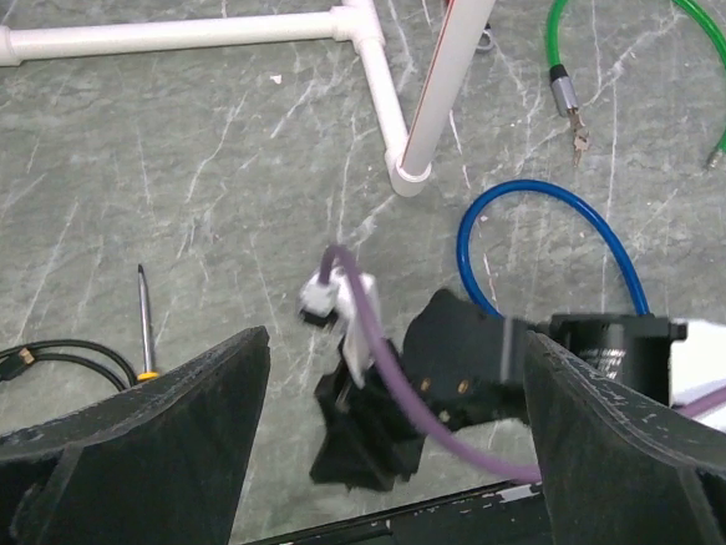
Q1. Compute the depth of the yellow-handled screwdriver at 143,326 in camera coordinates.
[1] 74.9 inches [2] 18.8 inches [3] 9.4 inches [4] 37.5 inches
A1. 2

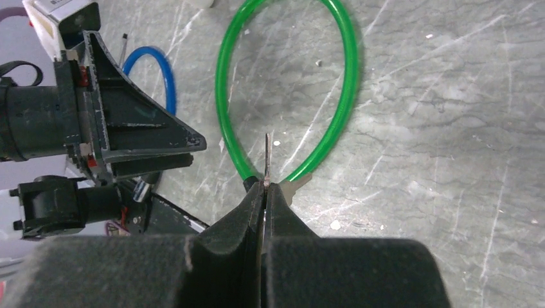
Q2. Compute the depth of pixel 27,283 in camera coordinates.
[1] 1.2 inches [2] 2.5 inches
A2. 1

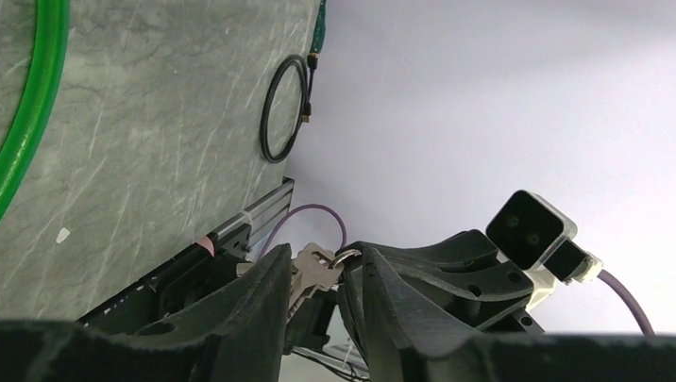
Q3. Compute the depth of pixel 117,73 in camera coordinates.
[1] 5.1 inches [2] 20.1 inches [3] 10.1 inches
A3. 3

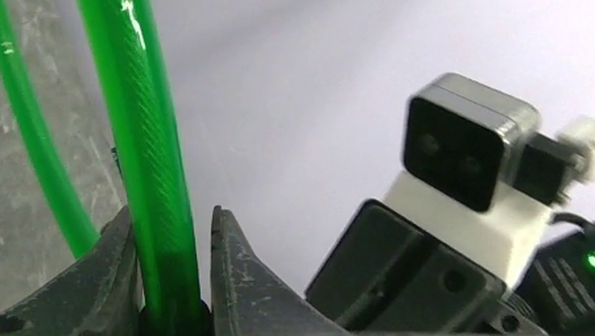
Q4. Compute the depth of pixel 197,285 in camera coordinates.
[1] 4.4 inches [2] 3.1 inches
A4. 1

